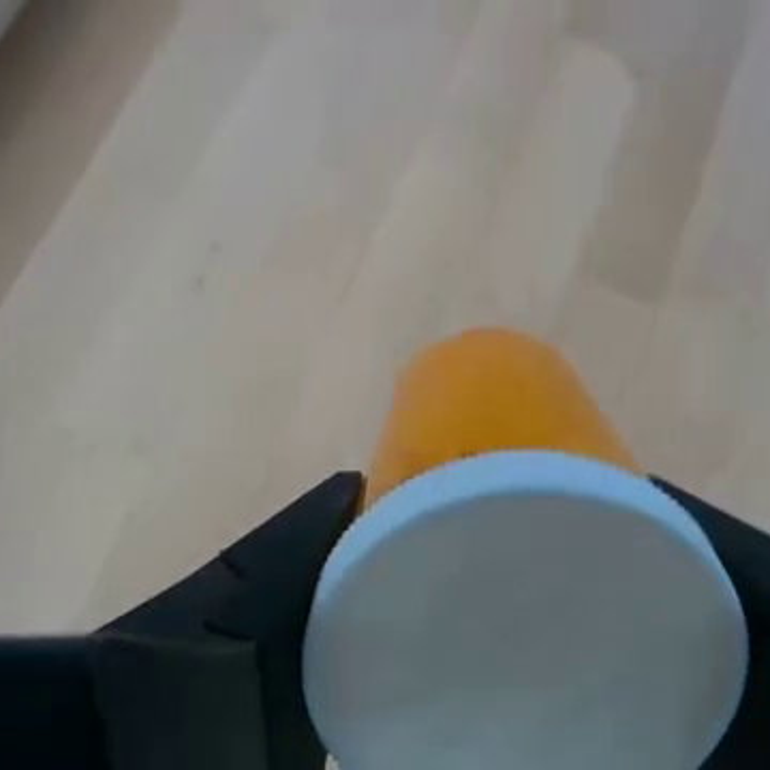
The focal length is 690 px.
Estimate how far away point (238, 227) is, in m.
0.330
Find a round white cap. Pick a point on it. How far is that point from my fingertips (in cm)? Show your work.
Where the fingertips would meet: pixel (498, 512), depth ≈ 11.0 cm
Round white cap: pixel (525, 638), depth ≈ 6.7 cm
Forward = object depth − fingertip depth = 6.7 − 11.0 = -4.3 cm
Right of the fingertips ≈ -0.1 cm
Down from the fingertips ≈ 0.5 cm
Total distance = √(forward² + right² + down²) = √((-4.3)² + (-0.1)² + 0.5²) = 4.3 cm
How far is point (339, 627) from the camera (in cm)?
6.7
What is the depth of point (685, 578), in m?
0.066
